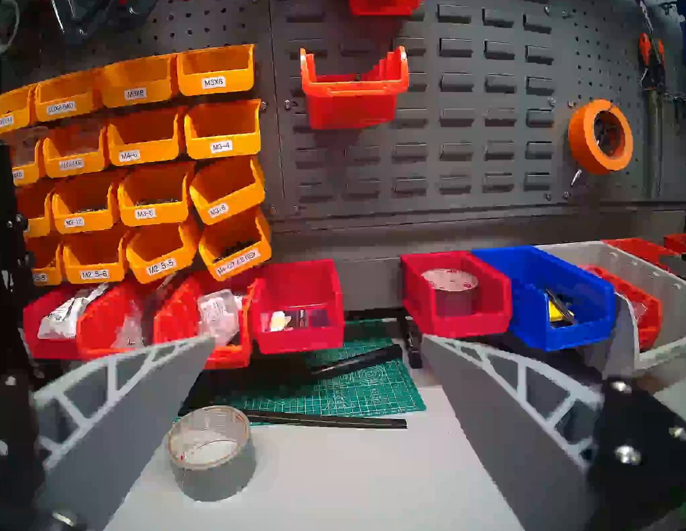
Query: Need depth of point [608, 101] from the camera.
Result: 17.9 inches
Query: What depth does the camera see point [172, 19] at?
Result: 15.0 inches
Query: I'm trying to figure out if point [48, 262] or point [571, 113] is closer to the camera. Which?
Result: point [48, 262]
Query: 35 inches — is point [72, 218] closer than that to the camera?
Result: yes
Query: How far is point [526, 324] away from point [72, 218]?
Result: 23.6 inches
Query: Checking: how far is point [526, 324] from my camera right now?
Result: 15.5 inches
